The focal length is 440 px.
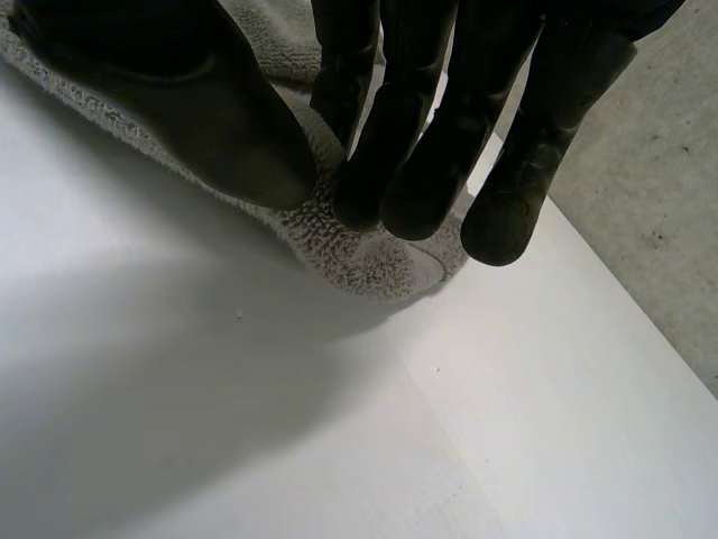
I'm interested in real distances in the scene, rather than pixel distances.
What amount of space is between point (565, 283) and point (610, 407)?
0.19 metres

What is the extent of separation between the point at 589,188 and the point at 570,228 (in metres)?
0.07

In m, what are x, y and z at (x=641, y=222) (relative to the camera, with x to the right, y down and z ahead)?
(0.400, -0.060, 0.613)

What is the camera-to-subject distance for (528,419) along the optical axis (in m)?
0.27

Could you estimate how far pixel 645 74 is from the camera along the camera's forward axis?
59.1 cm

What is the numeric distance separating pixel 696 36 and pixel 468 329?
555 millimetres

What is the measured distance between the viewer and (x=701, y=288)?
22.73 inches

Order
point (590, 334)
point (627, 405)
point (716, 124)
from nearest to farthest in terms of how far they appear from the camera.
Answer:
point (627, 405) → point (590, 334) → point (716, 124)

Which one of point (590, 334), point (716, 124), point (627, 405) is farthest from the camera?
point (716, 124)

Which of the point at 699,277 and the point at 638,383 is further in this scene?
the point at 699,277

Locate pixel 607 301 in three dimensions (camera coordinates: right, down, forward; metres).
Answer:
(0.317, 0.045, 0.552)

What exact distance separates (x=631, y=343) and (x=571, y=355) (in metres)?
0.21

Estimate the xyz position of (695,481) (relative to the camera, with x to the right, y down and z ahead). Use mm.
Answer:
(276, 175, 356)

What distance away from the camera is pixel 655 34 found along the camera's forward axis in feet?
1.90

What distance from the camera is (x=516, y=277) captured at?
0.41m

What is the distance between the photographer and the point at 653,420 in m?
0.38

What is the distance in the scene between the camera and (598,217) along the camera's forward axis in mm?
645

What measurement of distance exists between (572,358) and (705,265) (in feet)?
1.21

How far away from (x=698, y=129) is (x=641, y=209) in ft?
0.38

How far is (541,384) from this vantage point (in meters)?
0.30

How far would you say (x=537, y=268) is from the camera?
0.47 m

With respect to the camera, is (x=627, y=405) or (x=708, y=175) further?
(x=708, y=175)

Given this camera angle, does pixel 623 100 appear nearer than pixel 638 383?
No
